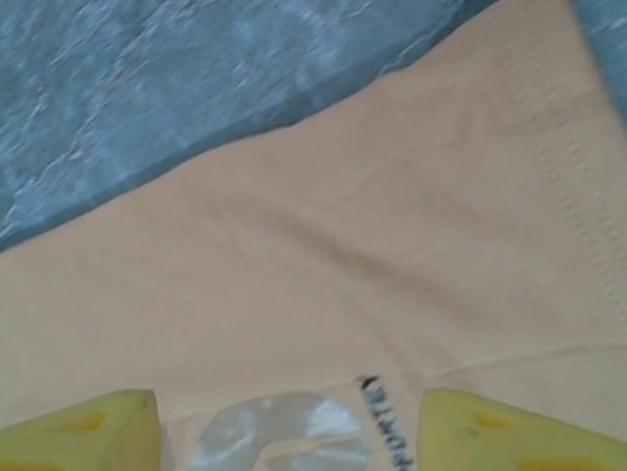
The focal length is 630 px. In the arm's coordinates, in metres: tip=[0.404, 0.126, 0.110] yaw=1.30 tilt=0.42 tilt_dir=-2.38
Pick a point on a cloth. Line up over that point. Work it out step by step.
Cloth: at (461, 229)
Going straight down, the gripper lands at: (401, 236)
Error right in the image ≈ 0.016 m
Error up in the image ≈ 0.005 m
Image right, in the arm's axes = (cos(yaw), sin(yaw)) = (cos(1.30), sin(1.30)) = (0.267, 0.964)
Image up, in the arm's axes = (-sin(yaw), cos(yaw)) = (-0.964, 0.267)
Move = error right × image right + error up × image up = 0.016 × (0.267, 0.964) + 0.005 × (-0.964, 0.267) = (-0.001, 0.017) m
Target = tip + move = (0.404, 0.126) + (-0.001, 0.017) = (0.403, 0.143) m
Length of the move = √((-0.001)² + 0.017²) = 0.017 m
Lined up to begin with (within 0.02 m)? 0.017 < 0.02, so yes
